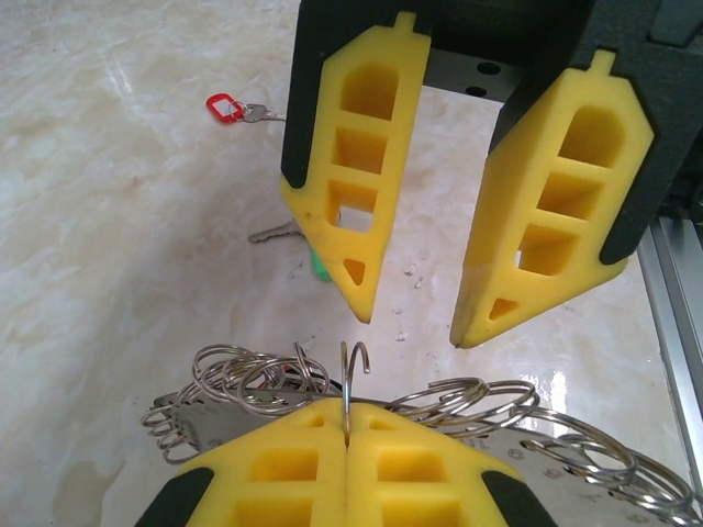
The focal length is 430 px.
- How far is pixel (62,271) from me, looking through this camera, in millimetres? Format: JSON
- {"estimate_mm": 278}
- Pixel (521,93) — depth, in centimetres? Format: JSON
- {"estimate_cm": 11.2}
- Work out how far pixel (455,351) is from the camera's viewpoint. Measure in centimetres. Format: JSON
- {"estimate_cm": 24.1}
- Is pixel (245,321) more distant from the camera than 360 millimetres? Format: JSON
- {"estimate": false}
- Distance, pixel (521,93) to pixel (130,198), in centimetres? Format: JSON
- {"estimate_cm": 29.0}
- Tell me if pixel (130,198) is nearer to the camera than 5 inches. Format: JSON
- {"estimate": false}
